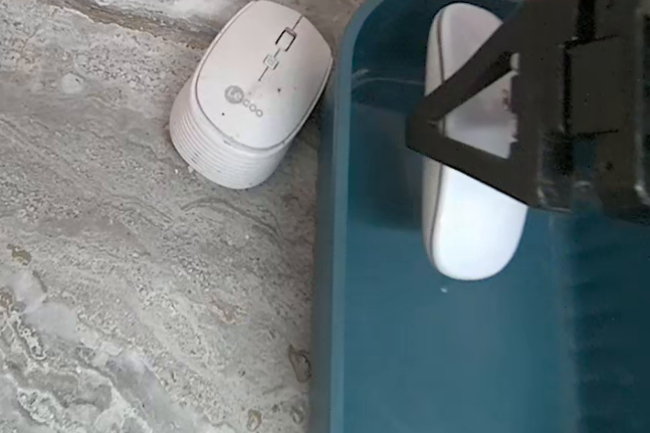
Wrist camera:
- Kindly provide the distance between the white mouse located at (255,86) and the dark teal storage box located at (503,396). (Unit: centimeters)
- 18.4 cm
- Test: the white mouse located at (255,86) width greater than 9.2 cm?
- No
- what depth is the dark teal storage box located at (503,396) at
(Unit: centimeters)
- 32.6 cm
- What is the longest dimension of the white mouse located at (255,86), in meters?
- 0.094 m
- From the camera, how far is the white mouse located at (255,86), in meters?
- 0.313 m
